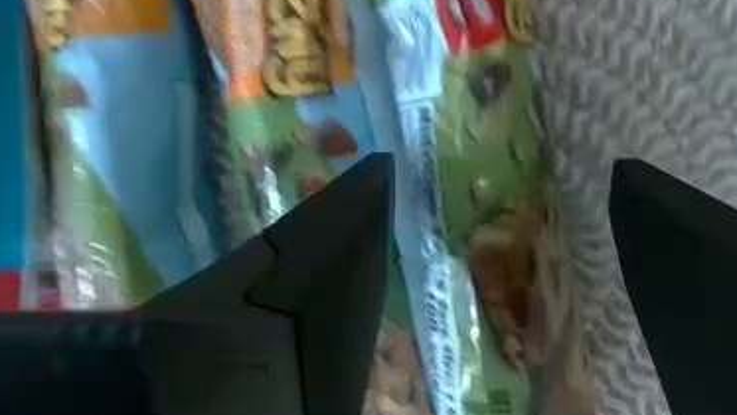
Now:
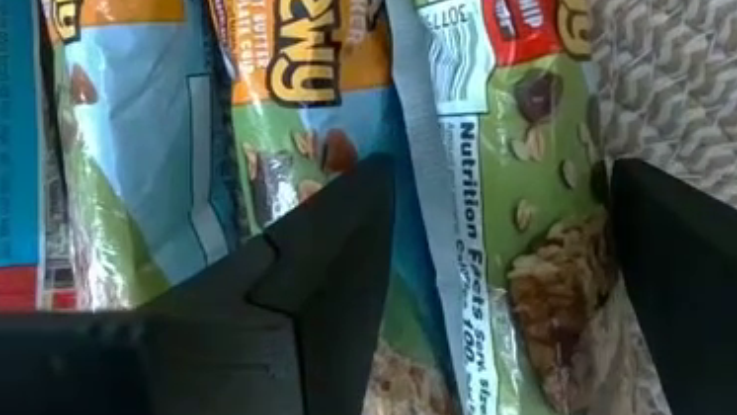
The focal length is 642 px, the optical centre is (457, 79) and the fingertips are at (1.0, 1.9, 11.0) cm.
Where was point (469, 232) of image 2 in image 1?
[430, 209]
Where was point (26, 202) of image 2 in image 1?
[13, 206]
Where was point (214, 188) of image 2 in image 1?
[198, 188]
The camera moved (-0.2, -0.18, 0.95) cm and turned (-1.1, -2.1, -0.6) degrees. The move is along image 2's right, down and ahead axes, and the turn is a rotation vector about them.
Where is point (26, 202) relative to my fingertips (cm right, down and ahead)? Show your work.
Same point in image 1: (13, 206)
Lens distortion: small
Corrected for the turn = (13, 206) rotated by (1.1, 2.1, 0.6) degrees = (47, 186)
Parallax in x = 47 − 26 = 21 px
Pixels from centre = 47 − 457 = -410 px
Depth = (focal length × move right − pixels from centre × move ahead) ÷ parallax = (642 × (-0.2) − (-410) × 0.95) ÷ 21 = (-128.4 − (-389.5)) ÷ 21 = 261.1 ÷ 21 = 12.4 cm
Right of the camera = (x − centre x) × depth ÷ focal length = (26 − 457) × 12.4 ÷ 642 = -8.3 cm
Down from the camera = (y − centre y) × depth ÷ focal length = (202 − 79) × 12.4 ÷ 642 = 2.4 cm
Offset = (right, down, depth) − fingertips = (-8.3, 2.4, 12.4) − (1.0, 1.9, 11.0) = (-9.3, 0.5, 1.4) cm
Is that point where the fingertips would close? no
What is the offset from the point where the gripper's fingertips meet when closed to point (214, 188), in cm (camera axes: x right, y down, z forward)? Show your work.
Same point in image 1: (198, 188)
Lens distortion: small
Corrected for the turn = (198, 188) rotated by (1.1, 2.1, 0.6) degrees = (225, 171)
Parallax in y = 171 − 188 = -17 px
Pixels from centre = 171 − 79 = 92 px
Depth = (focal length × move down − pixels from centre × move ahead) ÷ parallax = (642 × (-0.18) − 92 × 0.95) ÷ (-17) = (-115.56 − 87.4) ÷ (-17) = -202.96 ÷ (-17) = 11.9 cm
Right of the camera = (x − centre x) × depth ÷ focal length = (214 − 457) × 11.9 ÷ 642 = -4.5 cm
Down from the camera = (y − centre y) × depth ÷ focal length = (188 − 79) × 11.9 ÷ 642 = 2.0 cm
Offset = (right, down, depth) − fingertips = (-4.5, 2.0, 11.9) − (1.0, 1.9, 11.0) = (-5.5, 0.1, 0.9) cm
Is that point where the fingertips would close? no
